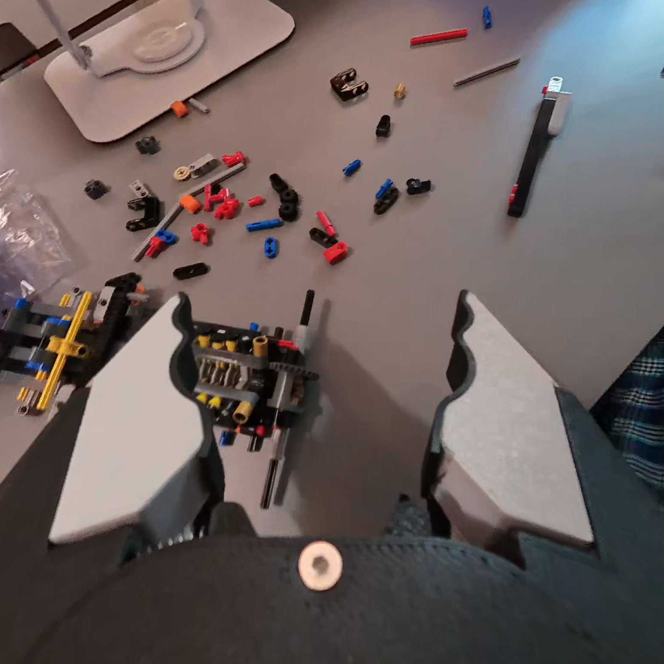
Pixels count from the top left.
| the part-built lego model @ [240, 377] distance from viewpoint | 7 inches |
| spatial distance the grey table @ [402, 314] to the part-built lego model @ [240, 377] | 4 inches |
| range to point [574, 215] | 9 inches |
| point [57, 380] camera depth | 8 inches |
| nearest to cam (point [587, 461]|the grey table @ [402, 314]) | point [587, 461] |
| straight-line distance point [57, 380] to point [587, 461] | 10 inches |
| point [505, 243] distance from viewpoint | 9 inches |
